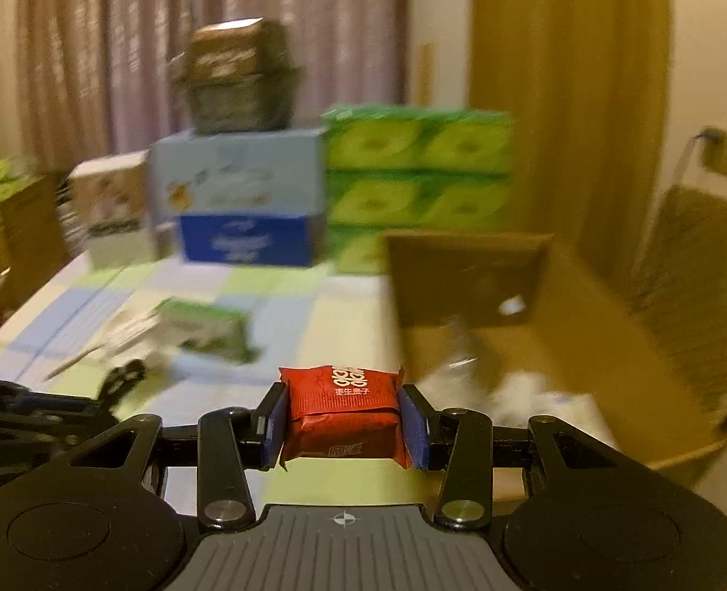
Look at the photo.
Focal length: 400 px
Estimate the camera's range to the open cardboard box seen at 551,355. (in cm) A rough figure will do. Answer in JSON. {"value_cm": 46}
Estimate the camera's range to the red snack packet seen at 342,412. (in cm) A rough figure will do. Answer in JSON. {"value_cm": 13}
Estimate the camera's range to pixel 172,92. (in cm) A rough figure will do. Answer in JSON. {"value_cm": 136}
